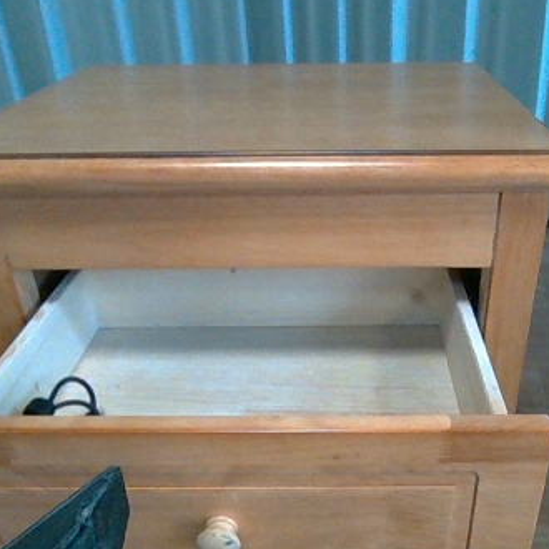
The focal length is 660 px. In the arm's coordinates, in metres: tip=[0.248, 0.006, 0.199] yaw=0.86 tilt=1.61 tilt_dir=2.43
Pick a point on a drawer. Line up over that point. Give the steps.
Drawer: at (230, 426)
Where the gripper would land: below the image
Gap right in the image ≈ -0.068 m
Gap up in the image ≈ 0.211 m
Image right, in the arm's axes = (cos(yaw), sin(yaw)) = (cos(0.86), sin(0.86)) = (0.652, 0.758)
Image up, in the arm's axes = (-sin(yaw), cos(yaw)) = (-0.758, 0.652)
Move = gap right × image right + gap up × image up = -0.068 × (0.652, 0.758) + 0.211 × (-0.758, 0.652) = (-0.204, 0.086) m
Goal = tip + move = (0.248, 0.006) + (-0.204, 0.086) = (0.044, 0.092) m
Length of the move = √((-0.204)² + 0.086²) = 0.221 m
Lined up before the move (within 0.02 m)? 0.221 ≥ 0.02, so no
